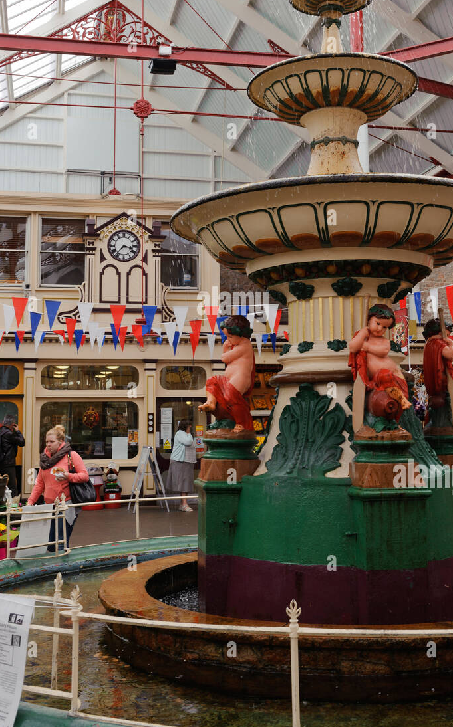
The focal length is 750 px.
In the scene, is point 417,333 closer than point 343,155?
No

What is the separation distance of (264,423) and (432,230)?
549 inches

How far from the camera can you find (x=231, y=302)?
2037 cm

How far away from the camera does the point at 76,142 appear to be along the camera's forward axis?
71.5 feet

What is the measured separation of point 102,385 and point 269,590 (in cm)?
1416

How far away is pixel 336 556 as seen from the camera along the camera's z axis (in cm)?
410

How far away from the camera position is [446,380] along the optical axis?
4.98 meters

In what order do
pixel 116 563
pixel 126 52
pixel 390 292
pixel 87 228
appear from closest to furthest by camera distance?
pixel 390 292
pixel 116 563
pixel 126 52
pixel 87 228

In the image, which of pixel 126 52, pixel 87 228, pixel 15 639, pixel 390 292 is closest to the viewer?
pixel 15 639

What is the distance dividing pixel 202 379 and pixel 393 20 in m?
9.14

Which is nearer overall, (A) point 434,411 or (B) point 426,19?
(A) point 434,411

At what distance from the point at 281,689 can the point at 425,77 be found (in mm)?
14308

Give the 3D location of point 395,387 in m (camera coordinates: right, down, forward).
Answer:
(0.92, 0.13, 4.06)

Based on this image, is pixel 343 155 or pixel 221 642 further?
pixel 343 155

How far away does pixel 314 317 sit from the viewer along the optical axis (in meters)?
4.64

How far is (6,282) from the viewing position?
1902 centimetres

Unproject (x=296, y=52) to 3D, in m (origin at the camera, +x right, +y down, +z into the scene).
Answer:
(1.50, -6.68, 15.76)

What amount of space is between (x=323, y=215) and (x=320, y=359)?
891 mm

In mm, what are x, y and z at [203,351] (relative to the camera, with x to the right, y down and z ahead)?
(-547, -287, 18070)

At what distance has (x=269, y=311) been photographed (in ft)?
48.6

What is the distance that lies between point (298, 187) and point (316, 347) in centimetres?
102

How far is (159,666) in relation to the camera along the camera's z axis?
153 inches

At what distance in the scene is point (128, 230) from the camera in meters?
18.9
